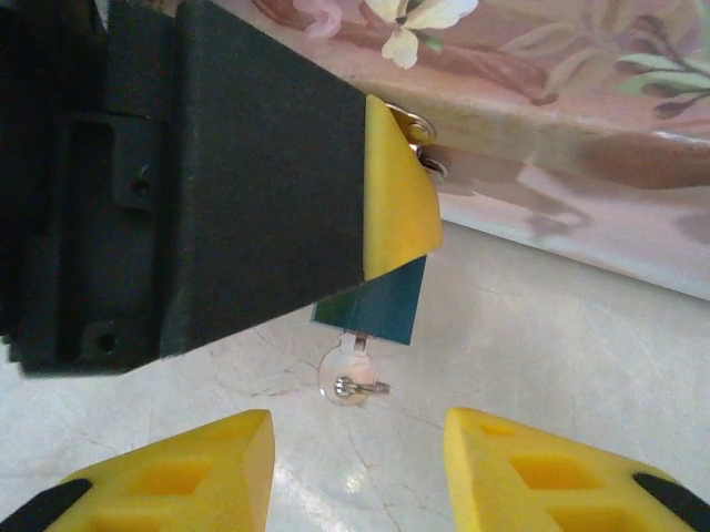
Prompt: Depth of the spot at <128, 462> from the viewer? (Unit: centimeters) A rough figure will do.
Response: 7

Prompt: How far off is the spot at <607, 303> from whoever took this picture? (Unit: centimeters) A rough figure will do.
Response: 15

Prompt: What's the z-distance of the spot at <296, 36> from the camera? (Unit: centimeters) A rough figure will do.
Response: 10

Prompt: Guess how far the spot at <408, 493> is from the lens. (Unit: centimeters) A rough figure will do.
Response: 16

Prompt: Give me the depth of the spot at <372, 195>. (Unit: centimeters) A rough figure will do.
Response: 8

